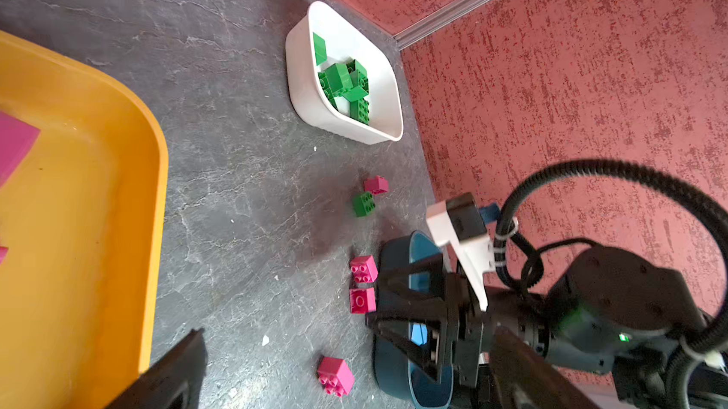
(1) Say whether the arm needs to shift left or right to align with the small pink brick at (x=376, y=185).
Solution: right
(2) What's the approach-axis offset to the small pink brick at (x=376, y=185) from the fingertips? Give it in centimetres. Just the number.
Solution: 38.4
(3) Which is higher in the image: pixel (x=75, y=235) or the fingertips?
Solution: pixel (x=75, y=235)
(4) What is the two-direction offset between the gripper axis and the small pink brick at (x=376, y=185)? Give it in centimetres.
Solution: 5.3 to the right and 14.8 down
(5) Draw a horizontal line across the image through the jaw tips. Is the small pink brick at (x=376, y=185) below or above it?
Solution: above
